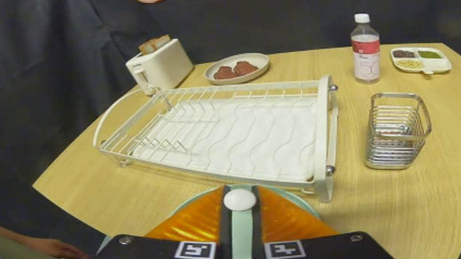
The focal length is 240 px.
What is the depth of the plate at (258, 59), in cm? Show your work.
Real span ≈ 20.1 cm
Opposite edges: (204, 74), (268, 64)
Span in pixels = √((268 − 204)² + (74 − 64)²) = 65 px
Distance = focal length × real span ÷ span in pixels = 240 × 20.1 ÷ 65 = 74.2 cm
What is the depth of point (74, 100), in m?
1.01
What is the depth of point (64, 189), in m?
0.45
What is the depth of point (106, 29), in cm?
106.6
